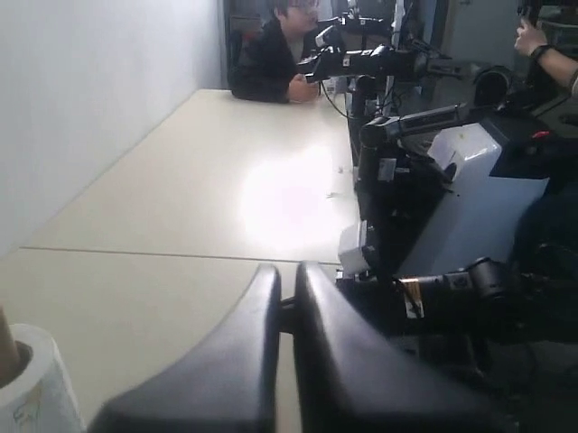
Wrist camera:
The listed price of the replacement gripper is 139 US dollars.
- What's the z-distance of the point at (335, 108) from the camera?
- about 5.8 feet
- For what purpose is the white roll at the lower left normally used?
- A roll of this kind is normally used for wiping surfaces and absorbing spills.
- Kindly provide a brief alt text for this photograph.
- Robotic arms beside a long, pale table
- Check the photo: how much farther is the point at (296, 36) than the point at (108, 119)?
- about 2.7 feet
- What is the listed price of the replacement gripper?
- 139 US dollars
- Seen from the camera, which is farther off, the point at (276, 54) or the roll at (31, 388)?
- the point at (276, 54)
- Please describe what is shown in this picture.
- The picture shows a long, pale table with a white roll at its lower left, several dark robotic arms along its right side, and people partly visible in the background.
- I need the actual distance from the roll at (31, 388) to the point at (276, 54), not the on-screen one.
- about 6.0 feet
